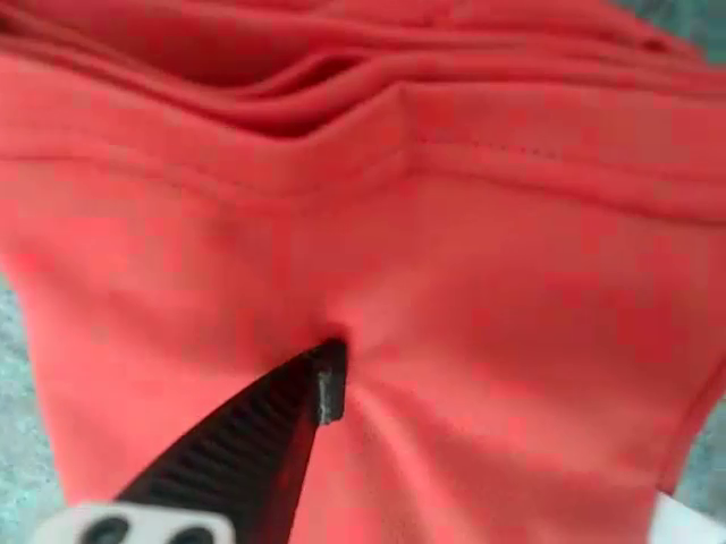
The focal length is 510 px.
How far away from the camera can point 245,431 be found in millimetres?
97

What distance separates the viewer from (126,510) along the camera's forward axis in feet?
0.24

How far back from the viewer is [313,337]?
13.3 cm

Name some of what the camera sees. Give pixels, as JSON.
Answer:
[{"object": "puckered red shirt", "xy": [477, 260]}]

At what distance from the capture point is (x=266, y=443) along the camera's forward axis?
9.5cm

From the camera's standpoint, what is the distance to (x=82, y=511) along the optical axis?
7.2cm

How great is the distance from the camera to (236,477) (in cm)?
8.6

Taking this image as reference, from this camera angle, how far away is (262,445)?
0.09m

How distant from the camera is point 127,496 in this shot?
7.8cm
